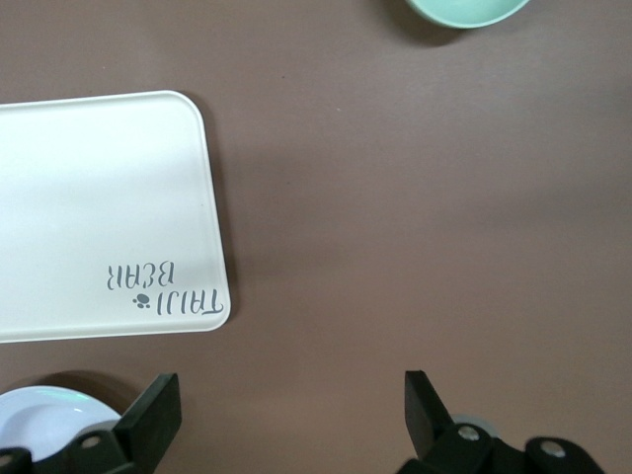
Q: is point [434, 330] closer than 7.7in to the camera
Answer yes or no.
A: no
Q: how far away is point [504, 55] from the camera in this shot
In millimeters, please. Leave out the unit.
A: 367
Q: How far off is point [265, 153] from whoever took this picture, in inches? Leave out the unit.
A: 15.7
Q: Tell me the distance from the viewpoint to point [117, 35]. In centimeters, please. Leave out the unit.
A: 37.1
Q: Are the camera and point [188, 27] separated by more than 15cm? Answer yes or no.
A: yes
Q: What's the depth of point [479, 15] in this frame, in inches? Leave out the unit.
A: 13.1
